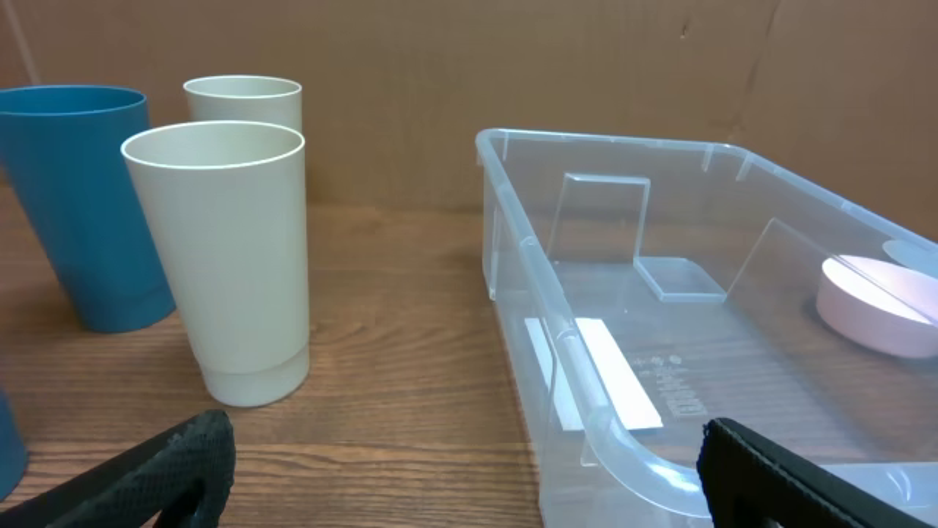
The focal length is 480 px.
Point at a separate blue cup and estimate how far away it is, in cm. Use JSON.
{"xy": [66, 123], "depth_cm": 27.8}
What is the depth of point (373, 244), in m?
0.522
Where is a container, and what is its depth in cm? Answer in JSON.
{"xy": [663, 241], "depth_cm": 51.4}
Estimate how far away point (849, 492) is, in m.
0.064
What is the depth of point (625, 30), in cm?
52.2
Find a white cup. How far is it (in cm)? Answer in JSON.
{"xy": [216, 169], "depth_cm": 22.3}
